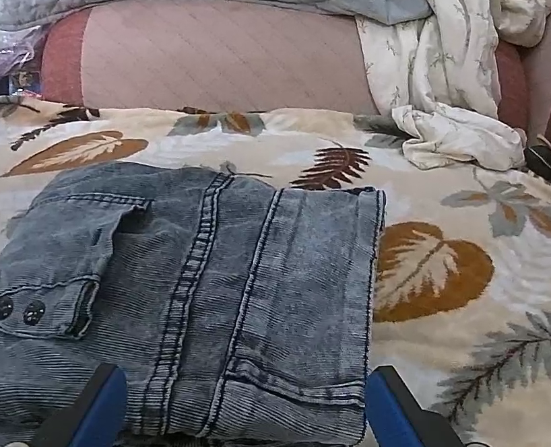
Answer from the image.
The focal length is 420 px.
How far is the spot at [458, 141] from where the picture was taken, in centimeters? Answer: 47.3 centimeters
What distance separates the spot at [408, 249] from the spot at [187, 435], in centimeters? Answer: 25.0 centimeters
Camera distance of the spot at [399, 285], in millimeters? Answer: 303 millimeters
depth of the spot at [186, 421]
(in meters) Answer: 0.142 meters
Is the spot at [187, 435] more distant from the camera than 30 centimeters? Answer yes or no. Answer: no
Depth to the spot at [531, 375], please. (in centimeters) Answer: 22.9 centimeters
